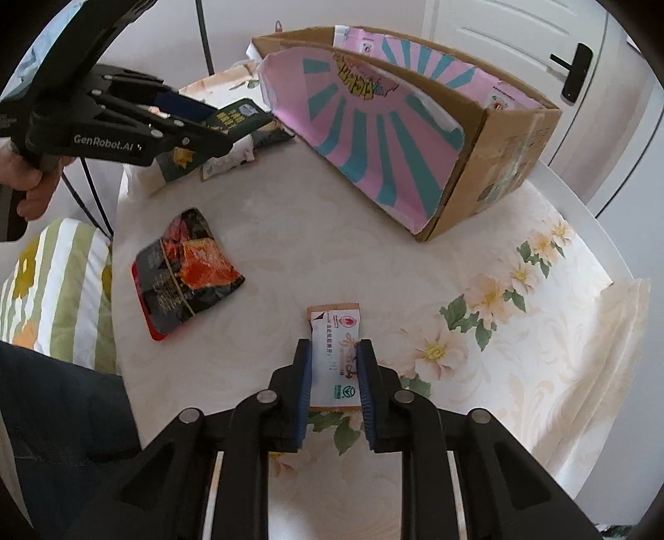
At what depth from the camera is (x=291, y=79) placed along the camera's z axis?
0.172 m

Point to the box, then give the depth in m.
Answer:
[498, 154], 0.106 m

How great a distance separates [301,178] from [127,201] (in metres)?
0.187

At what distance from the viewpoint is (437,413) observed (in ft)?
0.210

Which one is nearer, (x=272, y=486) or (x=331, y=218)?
(x=272, y=486)

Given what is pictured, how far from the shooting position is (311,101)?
17.2 centimetres

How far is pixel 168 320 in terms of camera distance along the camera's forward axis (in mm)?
122

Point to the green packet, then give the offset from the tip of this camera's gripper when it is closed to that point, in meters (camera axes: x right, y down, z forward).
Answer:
(236, 119), offset (-0.073, -0.160, 0.022)

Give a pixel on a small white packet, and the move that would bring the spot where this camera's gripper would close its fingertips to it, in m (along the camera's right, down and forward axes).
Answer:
(336, 332), offset (0.001, -0.013, -0.007)

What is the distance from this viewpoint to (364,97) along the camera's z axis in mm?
123

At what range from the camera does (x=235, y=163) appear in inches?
7.93

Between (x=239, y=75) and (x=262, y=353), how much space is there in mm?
505

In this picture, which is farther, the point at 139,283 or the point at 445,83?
the point at 445,83

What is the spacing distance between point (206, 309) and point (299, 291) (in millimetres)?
58

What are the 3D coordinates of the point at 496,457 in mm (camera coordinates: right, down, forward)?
(42, 44, 43)

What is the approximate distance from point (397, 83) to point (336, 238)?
0.103m

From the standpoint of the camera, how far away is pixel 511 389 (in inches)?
4.57

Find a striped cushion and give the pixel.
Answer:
(53,287)

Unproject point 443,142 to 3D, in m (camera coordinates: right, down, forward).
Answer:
(0.052, -0.067, 0.099)

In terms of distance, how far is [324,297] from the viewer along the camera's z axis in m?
0.144
